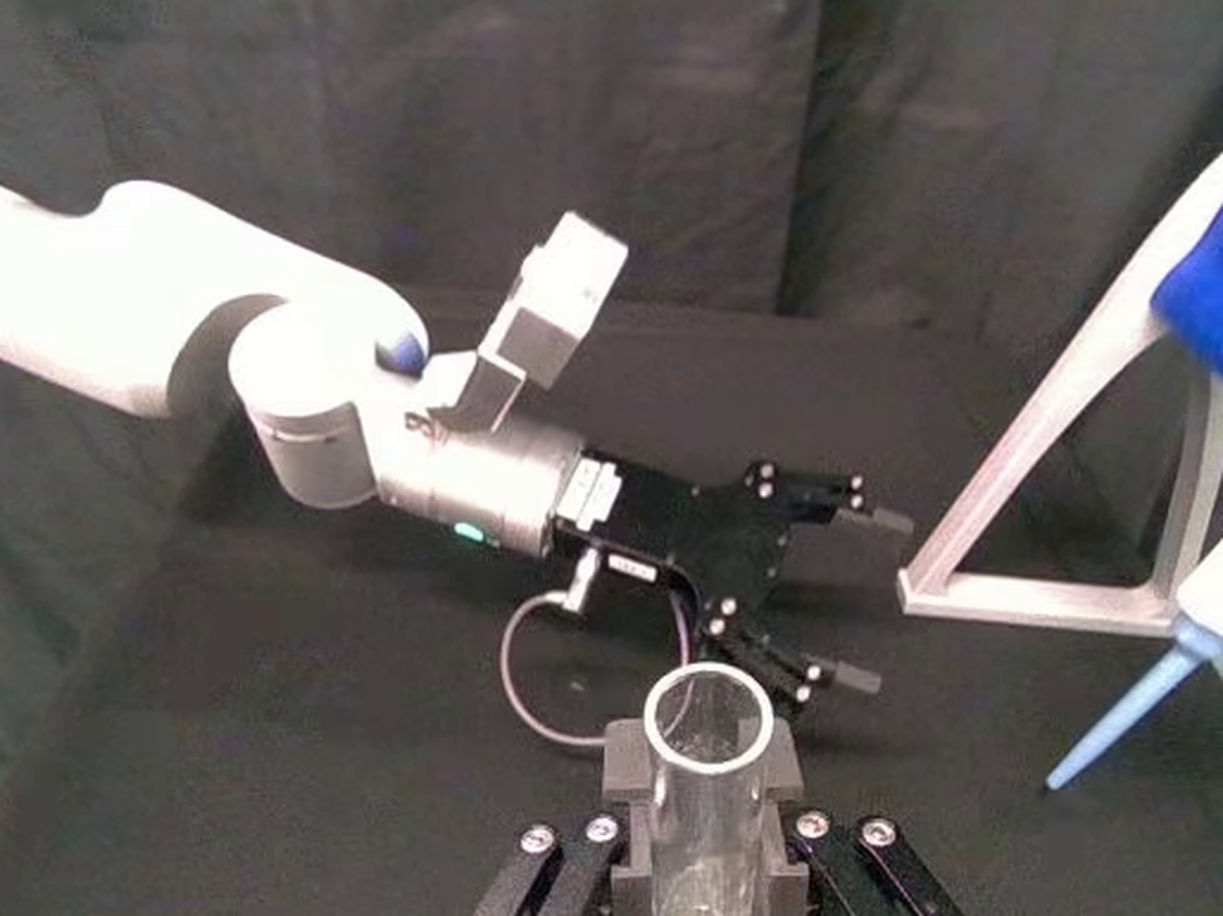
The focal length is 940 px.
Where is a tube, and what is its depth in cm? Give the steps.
Location: (710, 722)
Opposite edges: (653, 800), (762, 800)
Size in pixels = 762 - 653 = 109 px
True size ≈ 1.6 cm
Depth = focal length × true size / size in pixels = 940 × 1.6 / 109 = 13.8 cm
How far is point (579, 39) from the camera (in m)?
0.694
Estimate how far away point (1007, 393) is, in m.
0.752
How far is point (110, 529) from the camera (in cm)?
100.8
